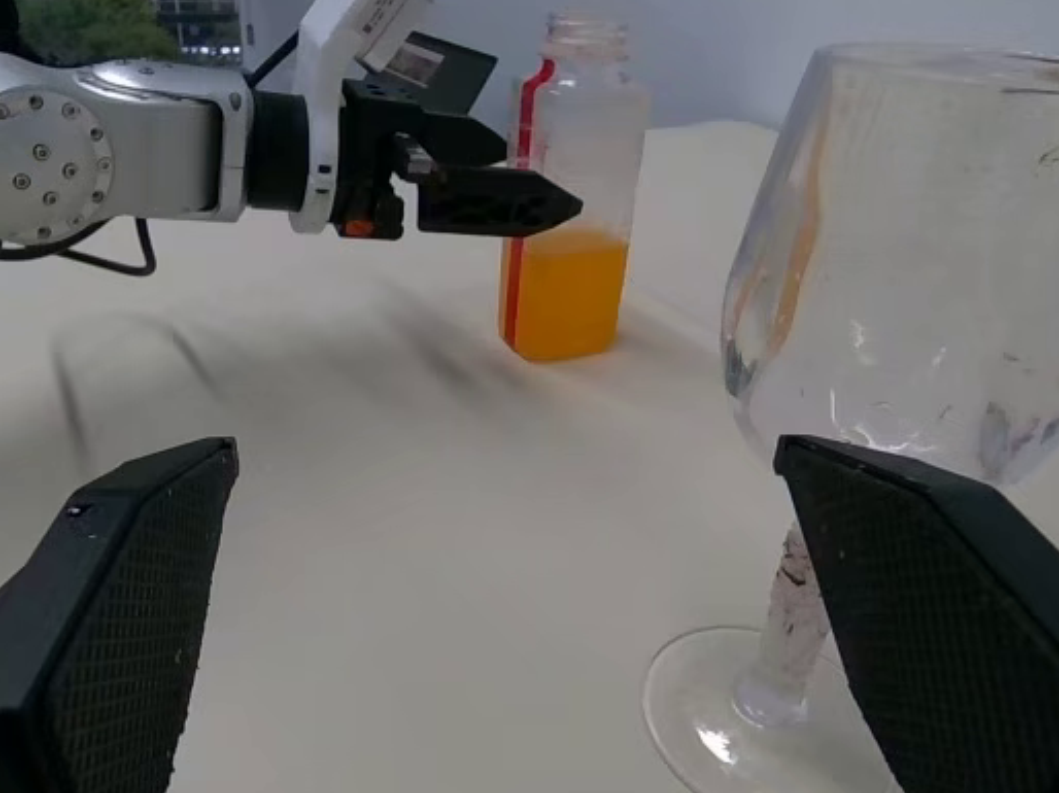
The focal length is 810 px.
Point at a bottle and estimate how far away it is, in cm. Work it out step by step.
Position in the image: (582, 112)
Edges: (543, 359), (595, 19)
Apparent size = √((595 − 543)² + (359 − 19)²) = 344 px
Physical size ≈ 15.9 cm
Distance from the camera = focal length × physical size / apparent size = 810 × 15.9 / 344 = 37.4 cm
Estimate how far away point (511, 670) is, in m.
0.243
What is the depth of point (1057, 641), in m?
0.060
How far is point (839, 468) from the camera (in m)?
0.089
